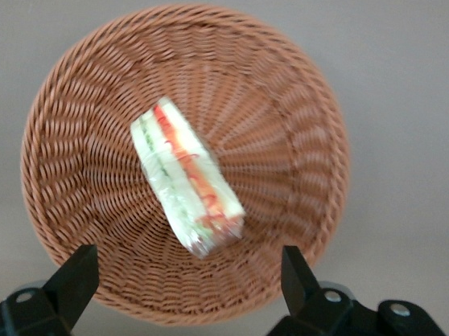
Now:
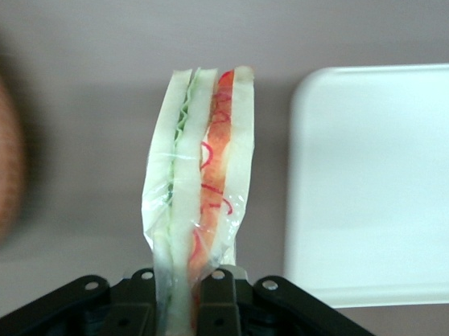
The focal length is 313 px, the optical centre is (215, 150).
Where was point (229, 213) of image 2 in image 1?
moved
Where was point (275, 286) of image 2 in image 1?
on the gripper
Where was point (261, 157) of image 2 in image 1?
out of view
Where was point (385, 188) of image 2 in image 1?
out of view
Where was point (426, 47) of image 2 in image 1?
out of view
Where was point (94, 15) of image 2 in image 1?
[386, 100]
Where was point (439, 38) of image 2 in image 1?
out of view
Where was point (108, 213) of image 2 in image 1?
[348, 267]
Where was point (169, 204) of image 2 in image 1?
moved
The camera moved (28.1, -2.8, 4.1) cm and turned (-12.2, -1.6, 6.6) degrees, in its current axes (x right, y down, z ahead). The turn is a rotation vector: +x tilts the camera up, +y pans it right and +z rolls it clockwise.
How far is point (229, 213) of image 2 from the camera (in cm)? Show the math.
Same point in image 1: it moved, so can't triangulate
Depth by eye ≈ 12.4 cm
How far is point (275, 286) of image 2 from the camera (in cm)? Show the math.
Same point in image 1: it moves with the camera, so can't triangulate
Depth by eye ≈ 10.7 cm
